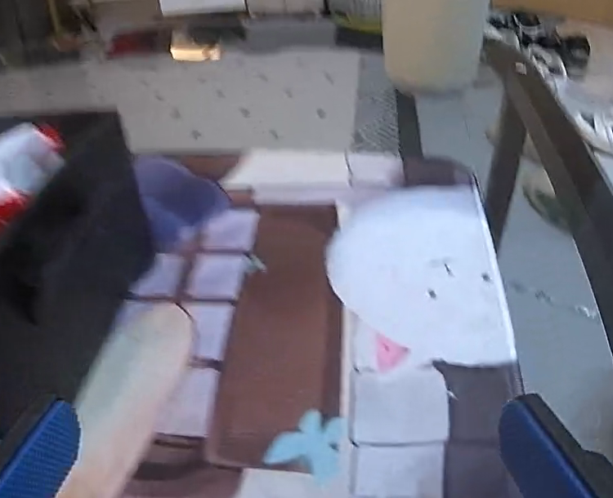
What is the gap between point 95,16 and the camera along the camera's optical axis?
216.6 cm

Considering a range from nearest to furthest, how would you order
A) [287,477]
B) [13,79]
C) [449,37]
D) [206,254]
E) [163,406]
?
1. [287,477]
2. [163,406]
3. [206,254]
4. [449,37]
5. [13,79]

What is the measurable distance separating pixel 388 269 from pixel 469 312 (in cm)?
4.0

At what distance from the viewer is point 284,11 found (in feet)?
5.787

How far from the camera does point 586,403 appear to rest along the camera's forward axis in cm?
16.2

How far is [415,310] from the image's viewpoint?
0.199 meters

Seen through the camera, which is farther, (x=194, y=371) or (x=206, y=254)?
(x=206, y=254)

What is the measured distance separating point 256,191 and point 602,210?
0.640ft

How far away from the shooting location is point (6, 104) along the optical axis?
401mm

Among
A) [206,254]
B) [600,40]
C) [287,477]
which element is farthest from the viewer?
[600,40]

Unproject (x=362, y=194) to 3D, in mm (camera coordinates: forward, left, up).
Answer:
(257, -29, 28)

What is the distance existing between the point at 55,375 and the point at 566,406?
0.603 feet

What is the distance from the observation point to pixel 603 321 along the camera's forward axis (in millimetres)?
191

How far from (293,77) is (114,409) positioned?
299 millimetres

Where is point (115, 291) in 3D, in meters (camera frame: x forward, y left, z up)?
(0.195, 0.078, -0.018)

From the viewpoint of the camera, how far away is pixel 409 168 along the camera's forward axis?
276 millimetres

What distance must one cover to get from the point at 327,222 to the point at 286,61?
233 mm

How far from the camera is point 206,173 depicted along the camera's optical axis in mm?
278

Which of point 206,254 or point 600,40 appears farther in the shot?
point 600,40

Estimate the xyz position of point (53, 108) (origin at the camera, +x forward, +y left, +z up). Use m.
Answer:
(0.380, 0.216, 0.122)

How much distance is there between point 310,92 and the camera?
363mm

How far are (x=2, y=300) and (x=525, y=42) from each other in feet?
5.636
